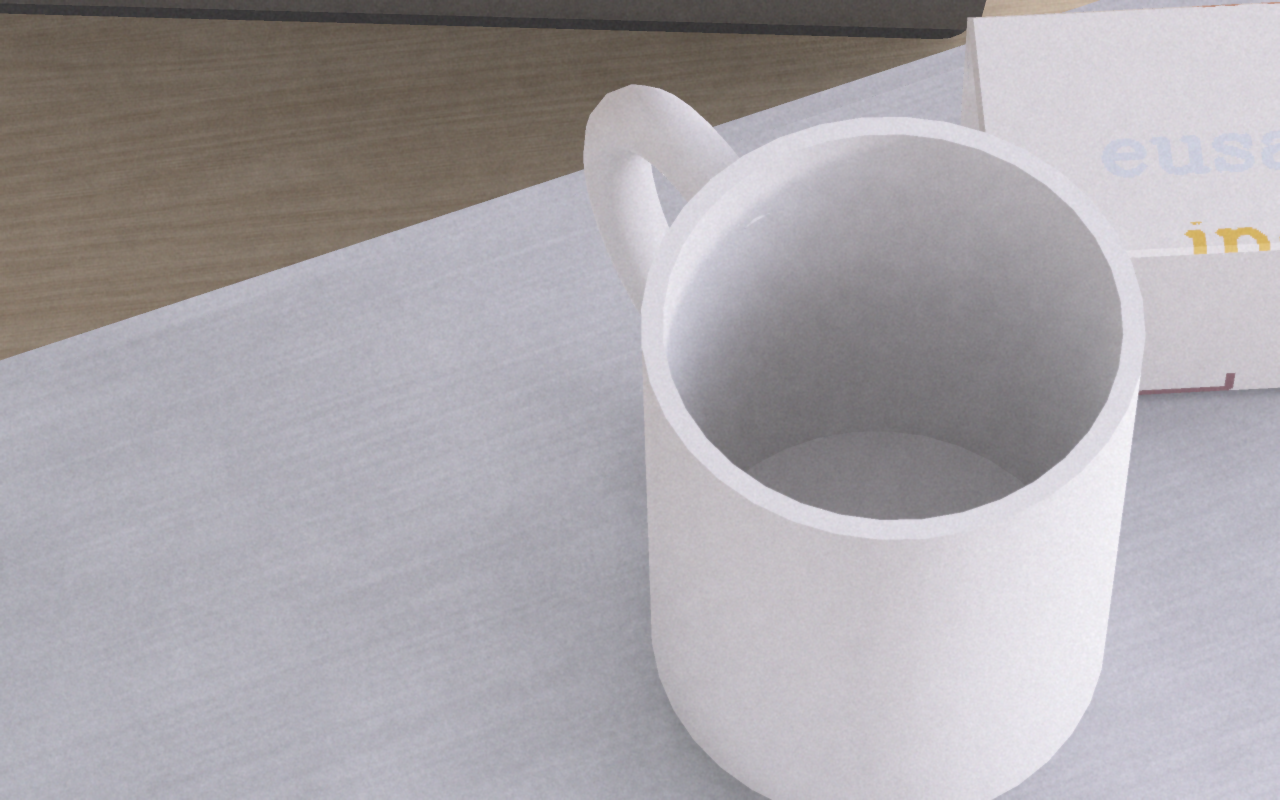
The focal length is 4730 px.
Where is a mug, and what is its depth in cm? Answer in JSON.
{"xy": [879, 398], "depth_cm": 71.6}
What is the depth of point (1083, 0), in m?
1.08
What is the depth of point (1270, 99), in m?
0.71
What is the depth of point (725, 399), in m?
0.70
